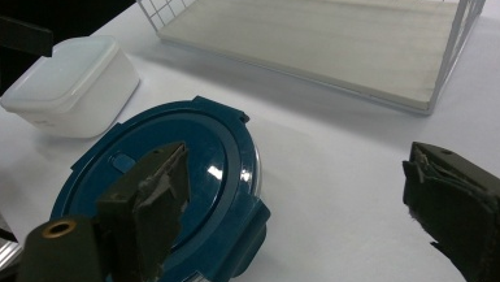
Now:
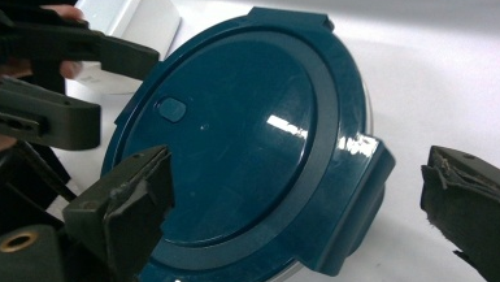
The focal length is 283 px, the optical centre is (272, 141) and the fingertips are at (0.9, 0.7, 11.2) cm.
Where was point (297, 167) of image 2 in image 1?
[210, 209]
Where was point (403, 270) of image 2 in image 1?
out of view
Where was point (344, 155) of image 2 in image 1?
[237, 206]
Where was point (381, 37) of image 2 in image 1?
[289, 123]
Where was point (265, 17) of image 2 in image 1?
[203, 105]
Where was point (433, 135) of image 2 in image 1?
[311, 197]
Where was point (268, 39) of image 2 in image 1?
[202, 121]
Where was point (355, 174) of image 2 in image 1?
[241, 219]
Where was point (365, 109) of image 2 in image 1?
[255, 178]
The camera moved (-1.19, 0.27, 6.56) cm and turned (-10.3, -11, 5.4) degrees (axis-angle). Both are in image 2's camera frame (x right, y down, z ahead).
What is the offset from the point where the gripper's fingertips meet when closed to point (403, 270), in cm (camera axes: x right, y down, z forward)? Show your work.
Match in image 1: out of view, so can't triangulate
Estimated depth ≈ 13.9 cm
Right of the camera = (x - centre x) * depth / focal length = (403 - 272) * 13.9 / 283 = 6.4 cm
Down from the camera = (y - centre y) * depth / focal length = (270 - 141) * 13.9 / 283 = 6.3 cm
From the fingertips = (right, down, depth) - fingertips = (6.4, 6.3, 13.9) - (0.9, 0.7, 11.2) = (5.5, 5.6, 2.7) cm
Would closing now pinch that exact spot? no
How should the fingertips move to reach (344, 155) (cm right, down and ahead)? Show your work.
Match in image 1: (237, 206)
Lens distortion: small
Corrected for the turn = (237, 206) rotated by (10.3, 11, -5.4) degrees = (296, 154)
Disparity in x = 296 - 344 = -48 px
Pixels from centre = 296 - 272 = 24 px
Depth = (focal length * move right - pixels from centre * move ahead) / disparity = (283 * (-1.19) - 24 * 6.56) / (-48) = (-336.77 - 157.44) / (-48) = -494.21 / (-48) = 10.3 cm
Right of the camera = (x - centre x) * depth / focal length = (344 - 272) * 10.3 / 283 = 2.6 cm
Down from the camera = (y - centre y) * depth / focal length = (155 - 141) * 10.3 / 283 = 0.5 cm
From the fingertips = (right, down, depth) - fingertips = (2.6, 0.5, 10.3) - (0.9, 0.7, 11.2) = (1.7, -0.2, -0.9) cm
Would closing now pinch that exact spot? yes
